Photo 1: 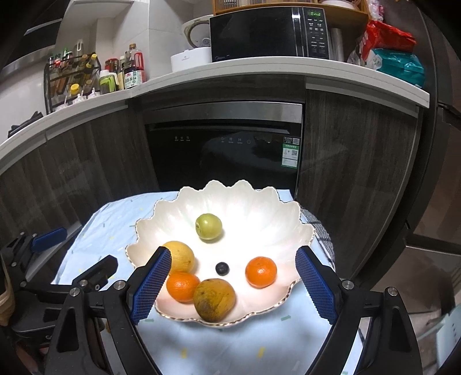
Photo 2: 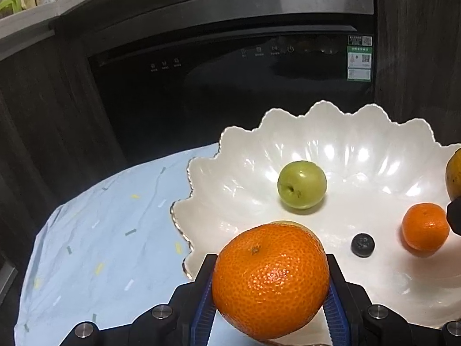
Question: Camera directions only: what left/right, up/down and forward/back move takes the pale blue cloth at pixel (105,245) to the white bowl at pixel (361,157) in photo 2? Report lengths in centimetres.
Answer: Right by 29.7 centimetres / up by 10.2 centimetres / forward by 4.1 centimetres.

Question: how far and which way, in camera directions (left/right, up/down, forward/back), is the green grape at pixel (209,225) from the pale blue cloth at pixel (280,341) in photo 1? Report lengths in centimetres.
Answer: Left by 10.1 centimetres / up by 13.3 centimetres / forward by 13.2 centimetres.

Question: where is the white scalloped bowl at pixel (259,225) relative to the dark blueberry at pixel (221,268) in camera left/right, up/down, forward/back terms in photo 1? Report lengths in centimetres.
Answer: Right by 6.8 centimetres / up by 5.5 centimetres / forward by 7.5 centimetres.

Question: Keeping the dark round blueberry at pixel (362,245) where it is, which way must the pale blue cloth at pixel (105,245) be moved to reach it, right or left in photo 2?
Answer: Right.

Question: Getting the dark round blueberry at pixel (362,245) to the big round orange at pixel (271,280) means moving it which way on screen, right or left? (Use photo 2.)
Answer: Left.

